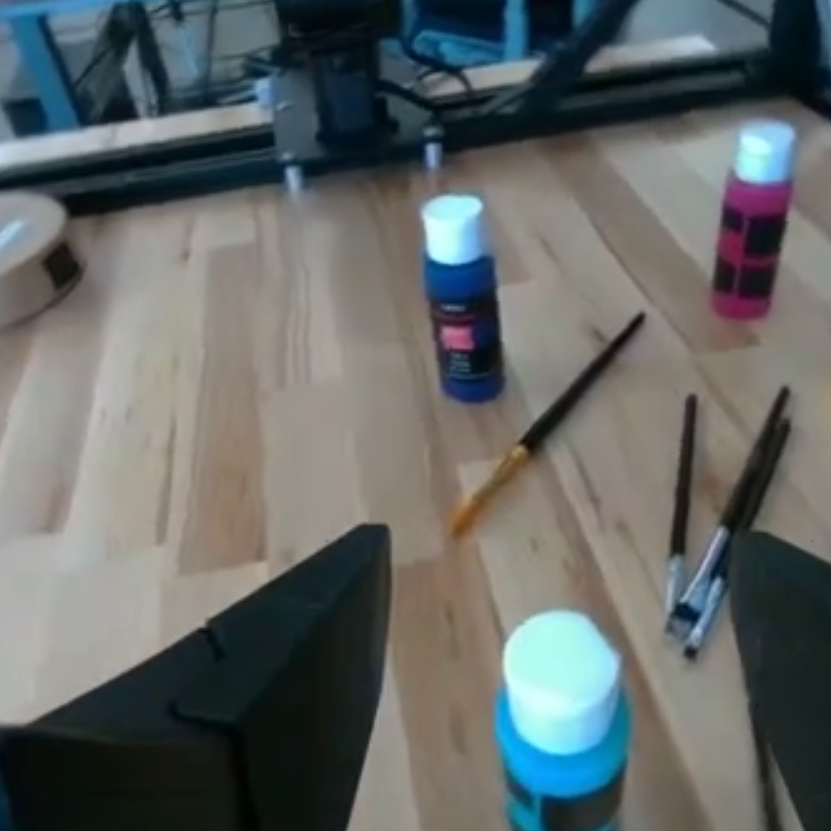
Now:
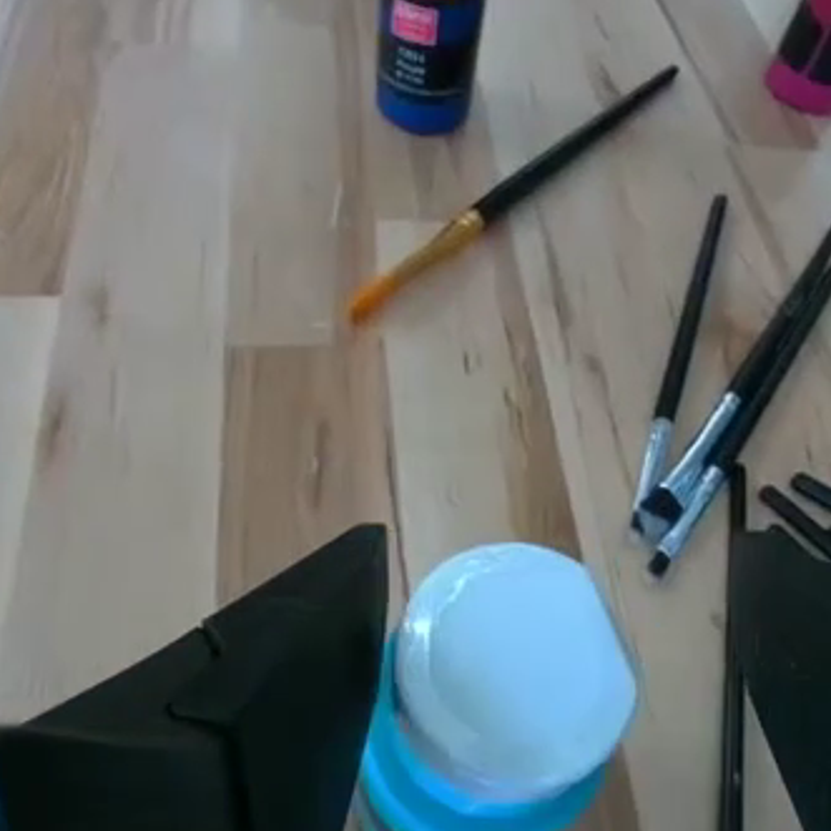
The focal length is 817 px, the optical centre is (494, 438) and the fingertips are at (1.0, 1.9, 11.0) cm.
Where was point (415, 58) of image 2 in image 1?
[462, 357]
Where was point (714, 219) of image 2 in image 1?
[689, 412]
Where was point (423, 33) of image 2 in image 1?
[464, 342]
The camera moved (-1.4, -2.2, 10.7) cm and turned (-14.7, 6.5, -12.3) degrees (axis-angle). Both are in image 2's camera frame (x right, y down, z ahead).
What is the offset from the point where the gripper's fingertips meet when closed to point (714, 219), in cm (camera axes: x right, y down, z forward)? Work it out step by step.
In image 1: (689, 412)
Lens distortion: small
With the camera's turn undone = (689, 412) rotated by (14.7, -6.5, 12.3) degrees = (622, 234)
Disparity in x = 622 - 714 = -92 px
Pixels from centre = 622 - 494 = 128 px
Depth = (focal length * move right - pixels from centre * move ahead) / disparity = (817 * (-1.4) - 128 * 10.7) / (-92) = (-1143.8 - 1369.6) / (-92) = -2513.4 / (-92) = 27.3 cm
Right of the camera = (x - centre x) * depth / focal length = (714 - 494) * 27.3 / 817 = 7.4 cm
Down from the camera = (y - centre y) * depth / focal length = (219 - 438) * 27.3 / 817 = -7.3 cm
From the fingertips = (right, down, depth) - fingertips = (7.4, -7.3, 27.3) - (1.0, 1.9, 11.0) = (6.4, -9.2, 16.3) cm
Between the fingers? no
